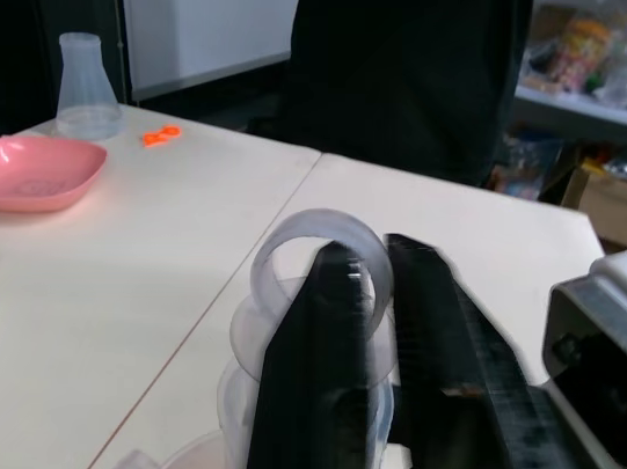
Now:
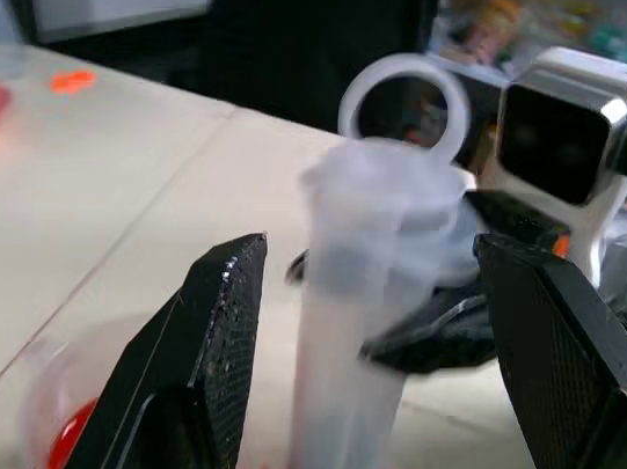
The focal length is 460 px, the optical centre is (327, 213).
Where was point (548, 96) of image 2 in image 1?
moved
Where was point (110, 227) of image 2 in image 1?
[201, 289]
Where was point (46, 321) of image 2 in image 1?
[137, 399]
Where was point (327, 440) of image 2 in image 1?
out of view
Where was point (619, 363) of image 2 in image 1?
on the gripper
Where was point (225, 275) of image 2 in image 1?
on the gripper
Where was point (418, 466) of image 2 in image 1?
out of view
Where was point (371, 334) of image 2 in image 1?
out of view
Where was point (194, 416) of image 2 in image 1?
on the gripper
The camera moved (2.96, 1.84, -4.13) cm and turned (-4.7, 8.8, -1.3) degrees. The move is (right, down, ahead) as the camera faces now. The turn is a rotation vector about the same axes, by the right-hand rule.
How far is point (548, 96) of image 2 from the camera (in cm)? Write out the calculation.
In image 1: it moved, so can't triangulate
Depth by eye ≈ 15.2 cm
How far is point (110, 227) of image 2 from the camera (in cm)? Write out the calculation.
In image 1: (201, 289)
Lens distortion: small
With the camera's turn undone = (201, 289) rotated by (4.7, -8.8, 1.3) degrees = (121, 250)
Disparity in y = 250 − 227 = 23 px
Pixels from centre = 250 − 213 = 37 px
Depth = (focal length × move down − pixels from centre × move ahead) ÷ disparity = (460 × 1.84 − 37 × (-4.13)) ÷ 23 = (846.4 − (-152.81)) ÷ 23 = 999.21 ÷ 23 = 43.4 cm
